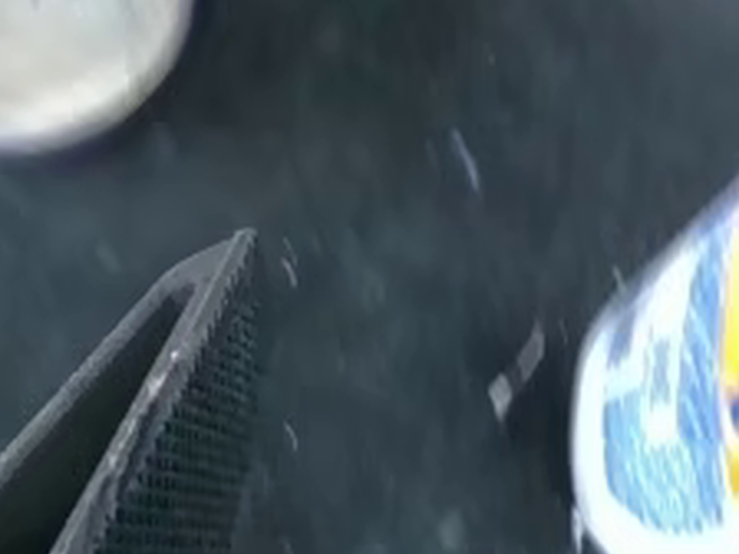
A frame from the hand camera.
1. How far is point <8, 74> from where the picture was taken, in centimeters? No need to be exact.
18
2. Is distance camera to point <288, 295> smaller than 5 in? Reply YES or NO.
NO
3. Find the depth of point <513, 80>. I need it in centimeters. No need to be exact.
21
